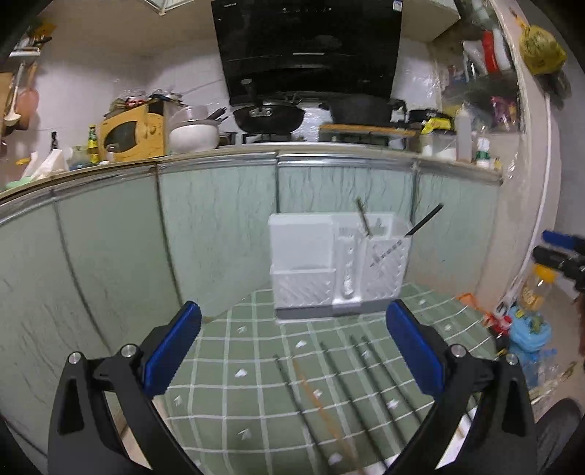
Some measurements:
Estimate the distance that separates the spot at pixel (421,334) and the spot at pixel (340,186). (Unit: meters)
Answer: I get 0.644 meters.
Estimate the distance that separates the spot at pixel (457,281) and the spot at pixel (170,218). (Unit: meters)
Answer: I get 1.183 meters.
Estimate the distance that separates the spot at pixel (458,258) and the spot at pixel (345,431). (Unit: meters)
Answer: I get 0.804 meters.
How far does the camera sit from the spot at pixel (305,424)? (Unit: meters)
Answer: I'd estimate 0.209 meters.
Work out whether the spot at pixel (345,431) or the spot at pixel (170,218) is the more distant one.
Answer: The spot at pixel (170,218) is more distant.
